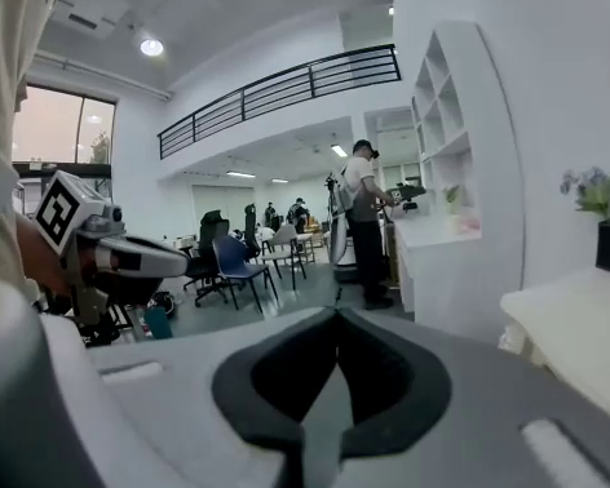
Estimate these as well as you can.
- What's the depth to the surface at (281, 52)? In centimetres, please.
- 297.9 centimetres
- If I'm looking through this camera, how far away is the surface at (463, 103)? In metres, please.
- 0.600 metres
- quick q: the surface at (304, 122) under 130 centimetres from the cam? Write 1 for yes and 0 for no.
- 0
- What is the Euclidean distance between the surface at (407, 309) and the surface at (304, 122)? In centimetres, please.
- 338.7 centimetres
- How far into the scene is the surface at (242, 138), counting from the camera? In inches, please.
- 145.3 inches
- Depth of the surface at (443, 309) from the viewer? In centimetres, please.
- 88.7 centimetres
